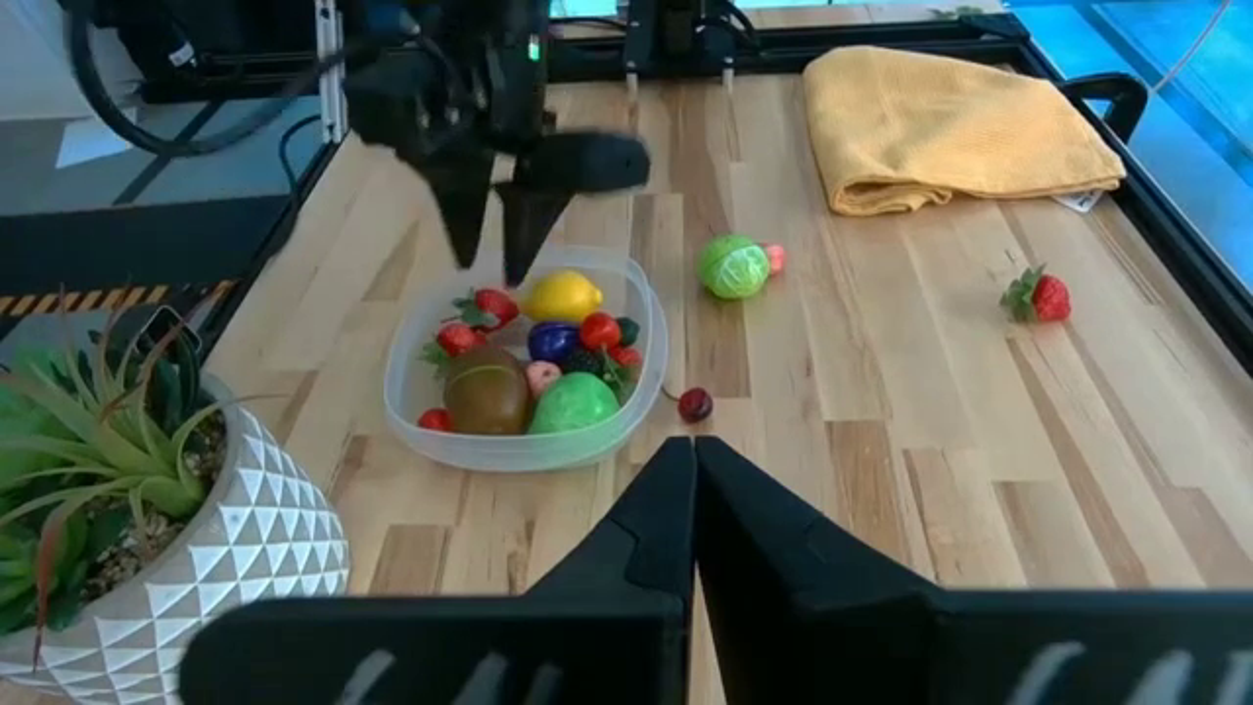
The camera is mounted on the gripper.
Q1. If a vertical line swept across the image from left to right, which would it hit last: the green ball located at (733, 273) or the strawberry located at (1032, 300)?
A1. The strawberry.

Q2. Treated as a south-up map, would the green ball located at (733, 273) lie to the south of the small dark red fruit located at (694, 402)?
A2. Yes.

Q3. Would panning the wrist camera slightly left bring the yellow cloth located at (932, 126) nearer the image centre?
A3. No.

